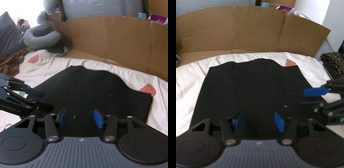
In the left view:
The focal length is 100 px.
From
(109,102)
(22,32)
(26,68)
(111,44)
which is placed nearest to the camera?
(109,102)

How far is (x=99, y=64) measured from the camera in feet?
1.361

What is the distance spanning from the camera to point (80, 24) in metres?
0.481

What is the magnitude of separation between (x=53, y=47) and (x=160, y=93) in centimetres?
63.1

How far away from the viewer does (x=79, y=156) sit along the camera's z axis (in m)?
0.040

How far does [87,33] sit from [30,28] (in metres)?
0.485

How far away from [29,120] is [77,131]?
0.126 meters

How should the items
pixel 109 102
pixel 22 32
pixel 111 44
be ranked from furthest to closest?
pixel 22 32
pixel 111 44
pixel 109 102

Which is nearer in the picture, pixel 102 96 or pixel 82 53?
pixel 102 96

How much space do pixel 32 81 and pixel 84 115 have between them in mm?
323

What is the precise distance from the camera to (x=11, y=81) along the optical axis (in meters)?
0.174

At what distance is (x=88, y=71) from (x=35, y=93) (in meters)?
0.180

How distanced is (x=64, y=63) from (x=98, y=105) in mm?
314

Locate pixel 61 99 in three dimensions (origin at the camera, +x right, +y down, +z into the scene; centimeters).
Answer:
(-5.7, 4.1, 24.8)

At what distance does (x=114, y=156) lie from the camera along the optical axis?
39 mm

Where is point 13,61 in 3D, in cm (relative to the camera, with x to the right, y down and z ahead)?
(-45.5, -15.1, 48.9)

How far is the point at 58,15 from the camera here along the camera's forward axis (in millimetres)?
538

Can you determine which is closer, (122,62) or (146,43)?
(146,43)

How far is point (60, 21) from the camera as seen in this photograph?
562mm

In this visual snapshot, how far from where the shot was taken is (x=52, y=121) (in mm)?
78

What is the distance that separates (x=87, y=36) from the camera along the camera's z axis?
499mm

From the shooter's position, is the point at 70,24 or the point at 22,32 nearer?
the point at 70,24

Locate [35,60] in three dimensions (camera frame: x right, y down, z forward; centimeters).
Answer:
(-28.2, -13.7, 50.1)
